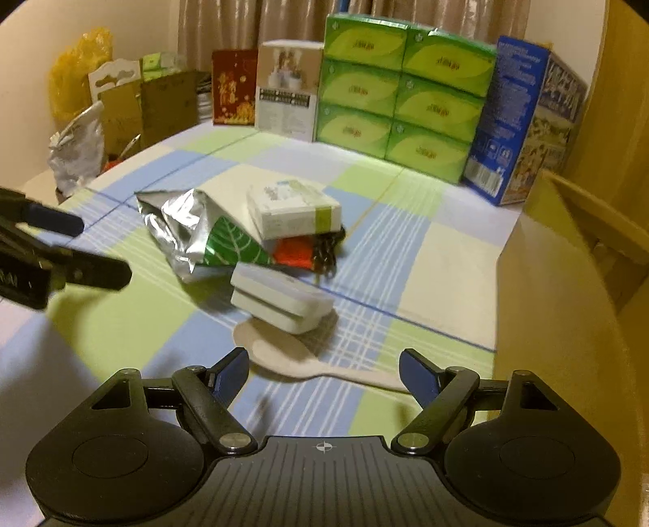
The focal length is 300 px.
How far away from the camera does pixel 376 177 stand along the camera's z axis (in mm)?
412

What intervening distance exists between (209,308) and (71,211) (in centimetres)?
28.4

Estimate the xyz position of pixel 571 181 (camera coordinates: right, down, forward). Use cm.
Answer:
(48.6, -19.4, 42.3)

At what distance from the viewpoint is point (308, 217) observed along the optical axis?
242 millimetres

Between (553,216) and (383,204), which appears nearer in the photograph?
(553,216)

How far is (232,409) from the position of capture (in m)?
0.169

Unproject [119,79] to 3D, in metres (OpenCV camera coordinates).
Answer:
(-0.912, -0.899, 0.898)

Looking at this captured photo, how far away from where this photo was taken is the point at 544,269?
165 mm

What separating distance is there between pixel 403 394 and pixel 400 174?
0.345 metres

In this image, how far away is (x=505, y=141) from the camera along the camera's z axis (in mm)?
347

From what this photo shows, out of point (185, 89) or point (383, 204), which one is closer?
point (383, 204)

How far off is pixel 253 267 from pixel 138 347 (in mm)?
106

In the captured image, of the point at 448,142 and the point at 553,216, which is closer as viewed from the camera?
the point at 553,216

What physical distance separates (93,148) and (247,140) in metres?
0.762

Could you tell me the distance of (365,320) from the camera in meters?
0.232

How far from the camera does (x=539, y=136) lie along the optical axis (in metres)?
0.332

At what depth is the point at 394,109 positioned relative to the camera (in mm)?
396

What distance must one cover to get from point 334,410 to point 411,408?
51mm

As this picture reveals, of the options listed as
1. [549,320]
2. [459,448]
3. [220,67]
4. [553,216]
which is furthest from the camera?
[220,67]

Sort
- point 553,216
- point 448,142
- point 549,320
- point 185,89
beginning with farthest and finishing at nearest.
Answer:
point 185,89, point 448,142, point 553,216, point 549,320

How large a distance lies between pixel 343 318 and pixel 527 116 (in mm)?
371

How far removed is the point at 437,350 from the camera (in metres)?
0.216

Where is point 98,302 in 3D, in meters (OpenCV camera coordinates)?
(-0.193, 0.018, 0.209)
